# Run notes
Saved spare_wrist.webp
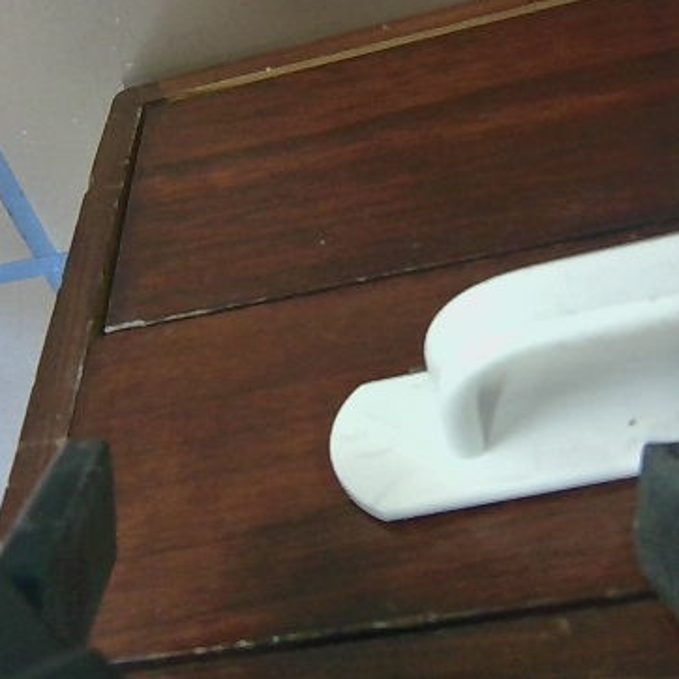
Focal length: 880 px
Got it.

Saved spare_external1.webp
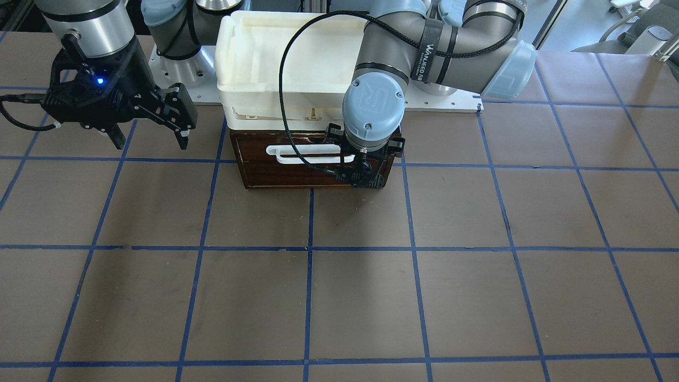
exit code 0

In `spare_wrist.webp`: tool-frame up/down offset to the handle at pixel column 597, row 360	Up 14 mm
